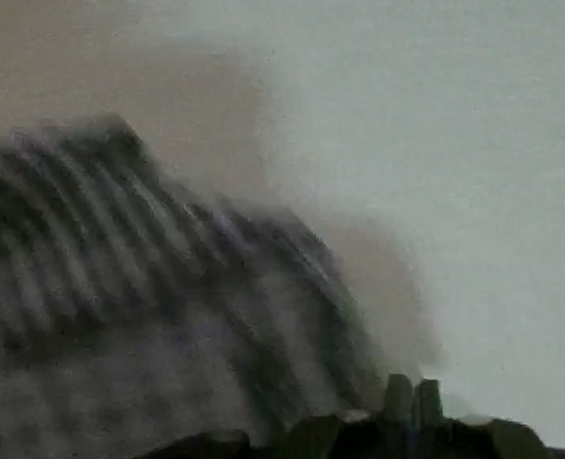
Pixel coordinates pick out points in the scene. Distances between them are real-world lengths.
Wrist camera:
measured distance the point at [516, 448] to the point at [524, 186]	6 in
which farther the point at [33, 3] vs the point at [524, 186]	The point at [33, 3]
the point at [557, 263] distance from viewpoint	7 in
Euclidean the point at [557, 263]–the point at [488, 220]	1 in
camera range to the point at [516, 448]	3 in
